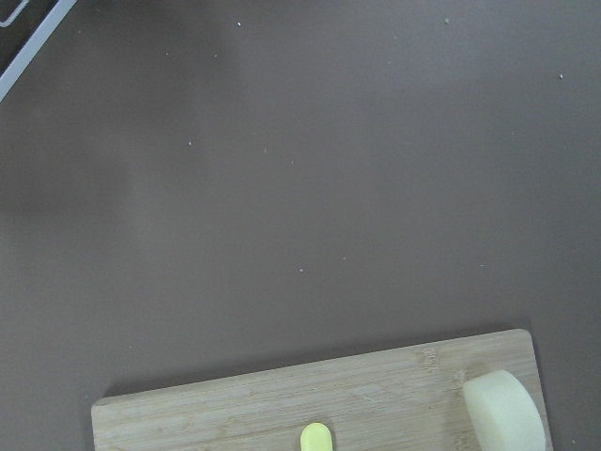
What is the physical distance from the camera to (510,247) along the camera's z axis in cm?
36.7

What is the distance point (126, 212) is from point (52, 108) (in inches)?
4.06

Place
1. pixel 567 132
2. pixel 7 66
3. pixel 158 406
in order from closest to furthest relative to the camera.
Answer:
1. pixel 158 406
2. pixel 7 66
3. pixel 567 132

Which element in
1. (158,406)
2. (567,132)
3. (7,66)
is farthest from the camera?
(567,132)

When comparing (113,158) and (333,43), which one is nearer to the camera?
(113,158)

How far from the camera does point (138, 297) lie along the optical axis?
334 mm

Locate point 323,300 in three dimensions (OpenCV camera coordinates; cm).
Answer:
(1.8, 5.8, 34.7)

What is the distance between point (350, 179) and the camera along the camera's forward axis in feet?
1.19

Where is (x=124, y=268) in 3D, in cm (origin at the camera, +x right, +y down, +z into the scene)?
(-13.6, 3.1, 33.6)

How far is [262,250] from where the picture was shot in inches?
13.68

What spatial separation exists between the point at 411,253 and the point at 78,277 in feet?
0.86

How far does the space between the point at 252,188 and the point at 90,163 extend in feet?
0.42

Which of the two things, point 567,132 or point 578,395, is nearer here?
point 578,395

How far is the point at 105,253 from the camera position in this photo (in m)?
0.34

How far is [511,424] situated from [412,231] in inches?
6.06

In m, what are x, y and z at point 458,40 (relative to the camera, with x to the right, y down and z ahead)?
(0.140, -0.165, 0.385)

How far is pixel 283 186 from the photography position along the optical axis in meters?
0.35

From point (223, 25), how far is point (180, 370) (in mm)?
282

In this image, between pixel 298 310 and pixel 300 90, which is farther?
pixel 300 90

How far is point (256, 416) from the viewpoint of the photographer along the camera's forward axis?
1.032 feet

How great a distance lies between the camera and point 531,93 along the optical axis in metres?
0.39

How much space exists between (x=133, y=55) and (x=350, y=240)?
233mm

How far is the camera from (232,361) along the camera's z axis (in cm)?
33.4
